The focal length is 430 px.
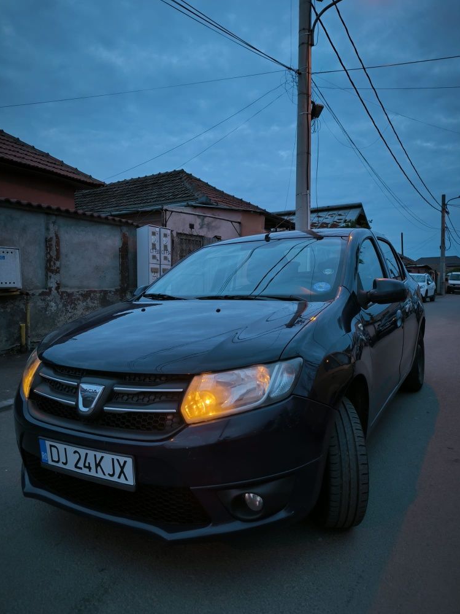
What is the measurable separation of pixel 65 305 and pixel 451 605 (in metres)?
7.17

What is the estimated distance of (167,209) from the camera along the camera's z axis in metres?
11.2

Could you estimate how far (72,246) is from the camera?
25.5 feet

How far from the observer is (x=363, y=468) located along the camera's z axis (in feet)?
6.08

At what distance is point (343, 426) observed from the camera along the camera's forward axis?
1865 millimetres

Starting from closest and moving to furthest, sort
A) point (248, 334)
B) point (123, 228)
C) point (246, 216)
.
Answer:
point (248, 334) < point (123, 228) < point (246, 216)

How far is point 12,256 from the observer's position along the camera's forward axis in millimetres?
6470

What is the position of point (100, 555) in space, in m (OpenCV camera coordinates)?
(-0.55, 1.06, 1.84)

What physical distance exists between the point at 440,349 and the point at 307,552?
5898 mm

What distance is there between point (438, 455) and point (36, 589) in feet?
8.08

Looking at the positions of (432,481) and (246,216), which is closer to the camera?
(432,481)

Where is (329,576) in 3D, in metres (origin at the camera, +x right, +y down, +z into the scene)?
(0.39, 1.07, 1.70)

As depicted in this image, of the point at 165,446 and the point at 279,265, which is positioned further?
the point at 279,265

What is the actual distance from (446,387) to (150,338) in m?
3.87

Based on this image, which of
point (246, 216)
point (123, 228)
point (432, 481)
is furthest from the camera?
point (246, 216)

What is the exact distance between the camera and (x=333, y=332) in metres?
1.94

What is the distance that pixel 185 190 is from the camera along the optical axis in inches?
561

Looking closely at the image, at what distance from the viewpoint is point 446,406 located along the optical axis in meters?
3.90

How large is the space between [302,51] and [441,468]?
339 inches

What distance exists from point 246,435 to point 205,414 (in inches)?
6.4

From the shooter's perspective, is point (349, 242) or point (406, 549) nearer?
point (406, 549)

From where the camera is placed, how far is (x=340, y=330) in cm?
201

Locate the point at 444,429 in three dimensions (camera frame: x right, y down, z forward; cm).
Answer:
(167, 95, 333)
